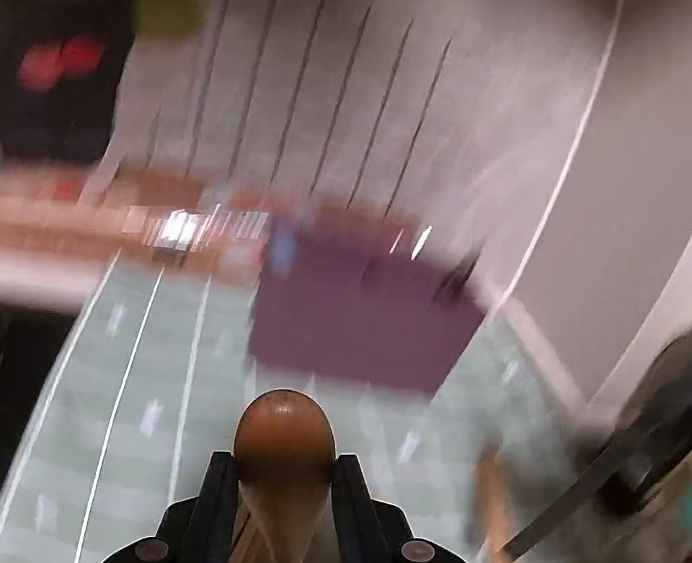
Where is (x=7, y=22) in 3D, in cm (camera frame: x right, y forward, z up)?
(-30.1, 27.7, 26.9)

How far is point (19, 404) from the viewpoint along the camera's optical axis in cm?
23.9

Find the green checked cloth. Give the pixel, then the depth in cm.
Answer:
(137, 439), 25.9 cm

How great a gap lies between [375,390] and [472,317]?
10.8 centimetres

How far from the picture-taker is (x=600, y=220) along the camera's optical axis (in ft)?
1.328

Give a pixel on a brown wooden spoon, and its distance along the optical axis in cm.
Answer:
(285, 432), 11.3 cm

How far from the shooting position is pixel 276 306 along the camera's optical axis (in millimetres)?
341

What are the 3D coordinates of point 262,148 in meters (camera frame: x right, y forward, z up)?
(-0.076, 0.404, 0.128)

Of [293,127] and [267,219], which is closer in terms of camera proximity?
[293,127]

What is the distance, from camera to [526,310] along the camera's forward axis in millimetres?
499

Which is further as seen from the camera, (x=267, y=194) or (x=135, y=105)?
(x=267, y=194)

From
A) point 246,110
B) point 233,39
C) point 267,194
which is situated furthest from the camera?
point 267,194

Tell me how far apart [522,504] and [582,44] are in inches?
18.25

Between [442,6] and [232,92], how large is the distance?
21.5 cm

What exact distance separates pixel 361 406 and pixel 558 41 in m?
0.424

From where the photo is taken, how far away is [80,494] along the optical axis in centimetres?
20.5

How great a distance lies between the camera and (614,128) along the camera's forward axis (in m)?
0.391

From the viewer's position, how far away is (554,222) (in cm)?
47.4

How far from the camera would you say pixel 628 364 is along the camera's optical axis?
1.148 feet
